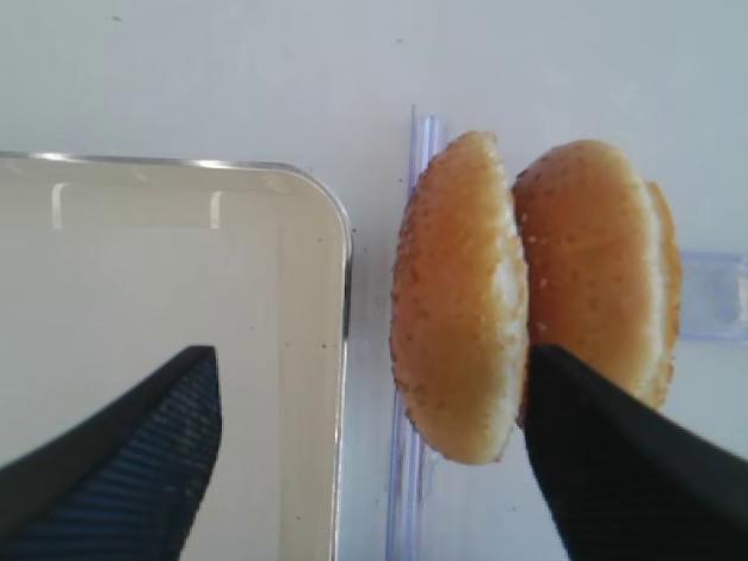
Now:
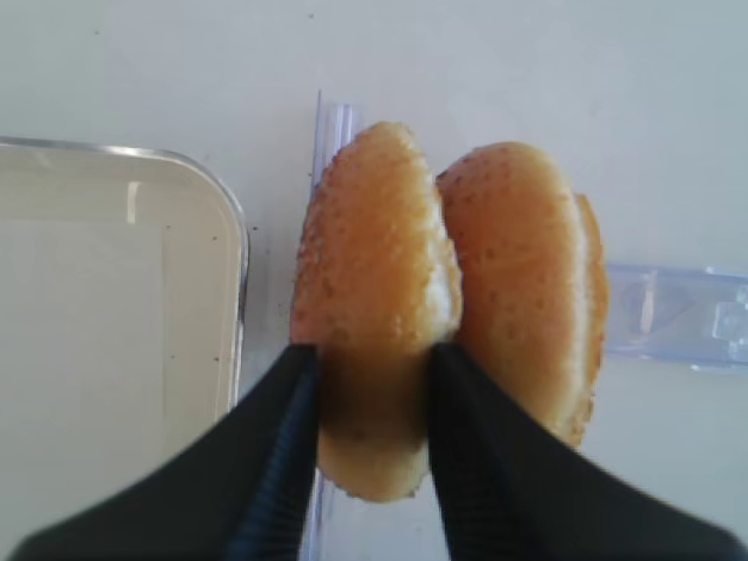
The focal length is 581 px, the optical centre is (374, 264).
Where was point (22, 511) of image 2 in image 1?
hidden
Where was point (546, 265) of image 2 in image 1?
[623, 245]
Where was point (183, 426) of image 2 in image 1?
[297, 406]
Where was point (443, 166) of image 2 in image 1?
[524, 165]
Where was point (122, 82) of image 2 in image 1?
[240, 109]
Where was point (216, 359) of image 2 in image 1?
[324, 346]
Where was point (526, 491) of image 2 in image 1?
on the gripper
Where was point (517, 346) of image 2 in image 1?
[598, 317]
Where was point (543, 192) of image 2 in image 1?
[618, 182]
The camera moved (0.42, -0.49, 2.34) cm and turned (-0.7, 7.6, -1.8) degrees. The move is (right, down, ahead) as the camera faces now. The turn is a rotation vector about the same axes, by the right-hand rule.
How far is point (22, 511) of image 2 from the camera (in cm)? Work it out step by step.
Match in image 1: hidden, so can't triangulate
Depth ≈ 21.6 cm
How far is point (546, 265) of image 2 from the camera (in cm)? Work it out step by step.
Match in image 1: (623, 245)
Lens distortion: small
Without the rotation = (623, 245) rotated by (0.7, -7.6, 1.8) degrees = (537, 245)
Parallax in y = 245 - 265 = -20 px
Pixels from centre = 245 - 264 = -19 px
Depth = (focal length × move down - pixels from centre × move ahead) / parallax = (581 × (-0.49) - (-19) × 2.34) / (-20) = (-284.69 - (-44.46)) / (-20) = -240.23 / (-20) = 12.0 cm
